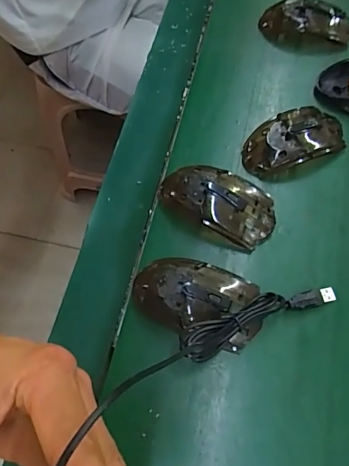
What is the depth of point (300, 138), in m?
0.40
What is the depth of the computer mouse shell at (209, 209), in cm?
38.8
